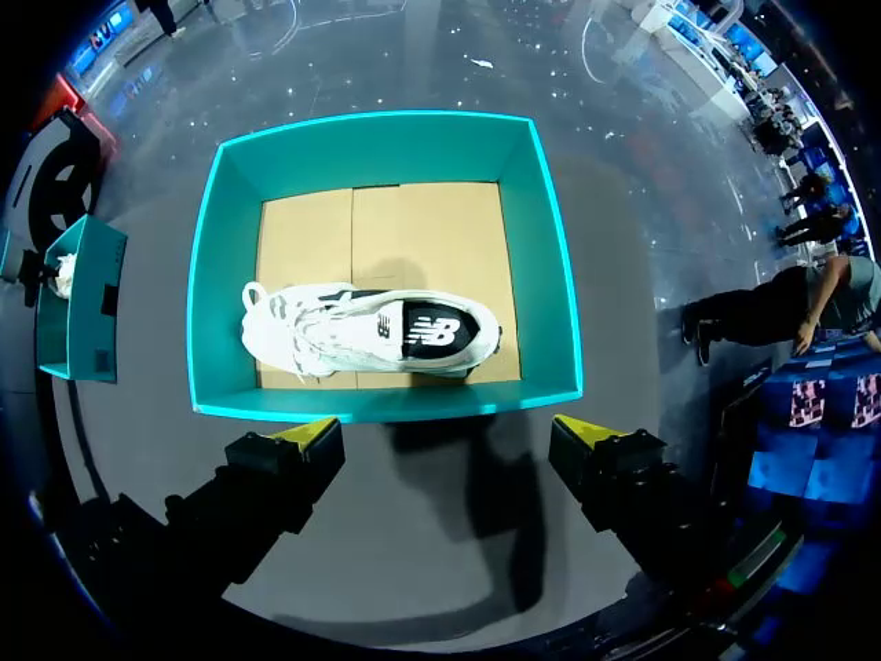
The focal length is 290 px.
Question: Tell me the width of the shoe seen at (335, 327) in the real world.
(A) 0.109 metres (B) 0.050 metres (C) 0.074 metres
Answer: C

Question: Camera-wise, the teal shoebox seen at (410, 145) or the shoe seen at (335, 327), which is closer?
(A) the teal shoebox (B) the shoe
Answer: B

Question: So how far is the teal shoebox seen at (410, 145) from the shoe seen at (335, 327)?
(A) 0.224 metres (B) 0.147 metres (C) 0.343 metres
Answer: A

